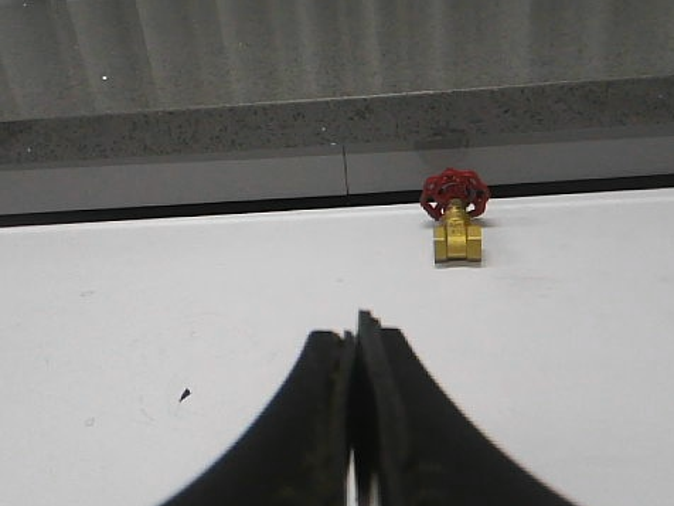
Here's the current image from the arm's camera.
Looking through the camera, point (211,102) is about 562 mm away.
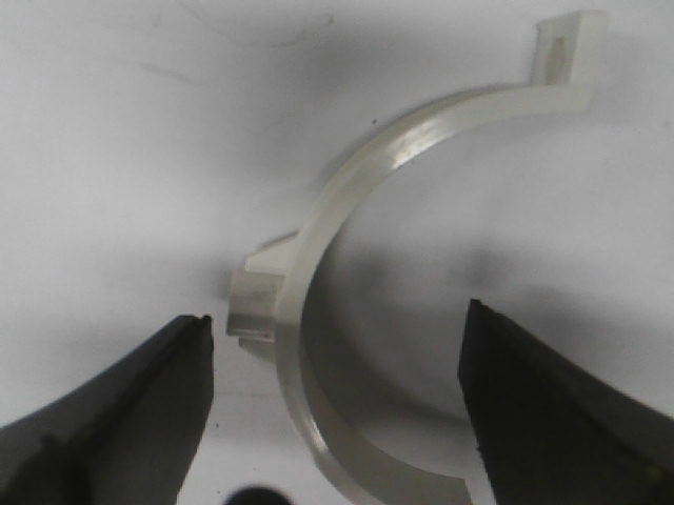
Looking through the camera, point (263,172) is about 136 mm away.
